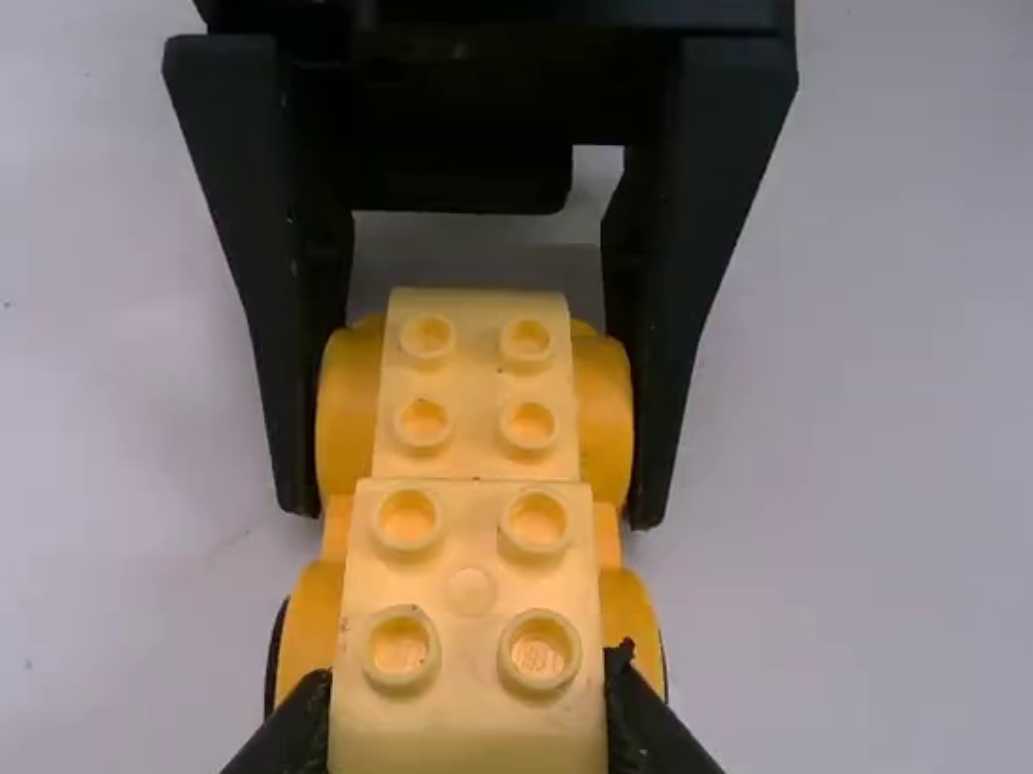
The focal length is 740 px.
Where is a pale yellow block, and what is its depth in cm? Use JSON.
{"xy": [469, 771], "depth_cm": 8.1}
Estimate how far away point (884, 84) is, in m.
0.23
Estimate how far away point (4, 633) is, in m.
0.14
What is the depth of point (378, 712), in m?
0.08
